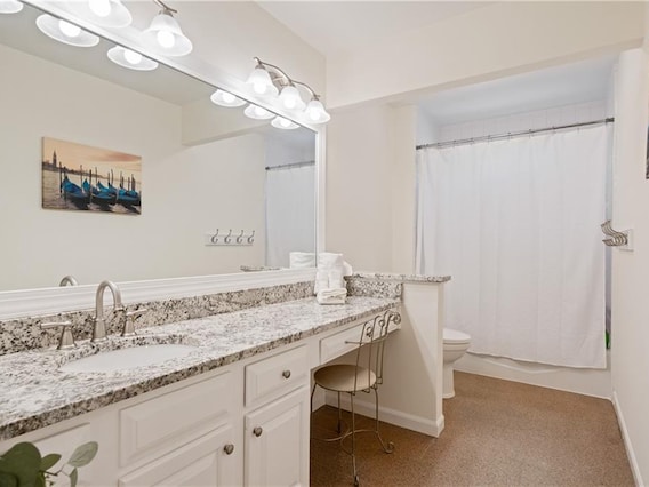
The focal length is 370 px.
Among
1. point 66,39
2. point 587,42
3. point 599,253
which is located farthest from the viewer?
point 599,253

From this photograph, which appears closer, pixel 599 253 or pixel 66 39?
pixel 66 39

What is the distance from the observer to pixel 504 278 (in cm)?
316

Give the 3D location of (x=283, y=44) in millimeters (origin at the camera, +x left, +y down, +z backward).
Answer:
(244, -1199, -2256)

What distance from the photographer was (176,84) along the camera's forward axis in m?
1.69

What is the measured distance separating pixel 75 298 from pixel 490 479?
1984 mm

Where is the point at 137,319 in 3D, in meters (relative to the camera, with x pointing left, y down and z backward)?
(0.72, 0.29, -1.46)

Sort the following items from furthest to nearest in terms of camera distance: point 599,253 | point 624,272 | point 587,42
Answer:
point 599,253 → point 624,272 → point 587,42

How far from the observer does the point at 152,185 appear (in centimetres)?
163

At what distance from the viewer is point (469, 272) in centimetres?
333

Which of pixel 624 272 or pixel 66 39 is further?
pixel 624 272

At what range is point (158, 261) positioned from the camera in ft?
5.34

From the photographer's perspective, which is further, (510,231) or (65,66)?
(510,231)

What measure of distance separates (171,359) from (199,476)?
13.5 inches

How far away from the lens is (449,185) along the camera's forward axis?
3.44 meters

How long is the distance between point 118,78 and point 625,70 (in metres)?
2.71

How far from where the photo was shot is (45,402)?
0.79 metres

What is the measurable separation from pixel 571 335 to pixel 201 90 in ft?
10.1

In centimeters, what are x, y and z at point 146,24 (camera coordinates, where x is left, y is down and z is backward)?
(73, -89, -154)

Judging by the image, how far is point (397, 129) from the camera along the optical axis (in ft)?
11.6

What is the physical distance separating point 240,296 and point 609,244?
7.40ft

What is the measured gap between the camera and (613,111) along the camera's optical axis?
2.81m

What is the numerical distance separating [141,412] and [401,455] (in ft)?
5.10
